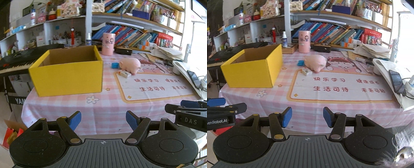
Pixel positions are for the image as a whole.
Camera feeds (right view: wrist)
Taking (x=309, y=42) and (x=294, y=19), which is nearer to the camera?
(x=309, y=42)

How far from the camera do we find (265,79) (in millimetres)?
326

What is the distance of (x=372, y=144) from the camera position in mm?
42

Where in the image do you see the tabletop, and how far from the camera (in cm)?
(323, 103), 29.7 cm

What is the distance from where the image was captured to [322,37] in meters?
0.76

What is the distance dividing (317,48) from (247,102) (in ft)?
1.90

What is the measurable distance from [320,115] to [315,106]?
1.40 inches

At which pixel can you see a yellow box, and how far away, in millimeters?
[252, 72], 304 millimeters

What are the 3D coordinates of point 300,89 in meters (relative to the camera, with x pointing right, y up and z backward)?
(-0.023, -0.011, -0.350)

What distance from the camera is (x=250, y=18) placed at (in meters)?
0.66

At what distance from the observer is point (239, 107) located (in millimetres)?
128

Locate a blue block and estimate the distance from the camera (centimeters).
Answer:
(300,63), 48.5 centimeters

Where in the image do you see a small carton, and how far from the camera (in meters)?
(306, 71), 0.421 meters

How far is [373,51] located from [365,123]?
0.66m

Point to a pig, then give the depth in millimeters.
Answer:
(315, 62), 412 millimeters

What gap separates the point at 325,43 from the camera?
0.68m

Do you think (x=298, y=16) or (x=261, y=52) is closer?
(x=261, y=52)

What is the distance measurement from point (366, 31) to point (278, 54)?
0.80 m

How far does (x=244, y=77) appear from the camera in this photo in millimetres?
315

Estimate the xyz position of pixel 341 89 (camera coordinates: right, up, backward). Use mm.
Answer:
(129, -13, -351)

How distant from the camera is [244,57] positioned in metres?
0.46

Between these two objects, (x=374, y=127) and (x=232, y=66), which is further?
(x=232, y=66)
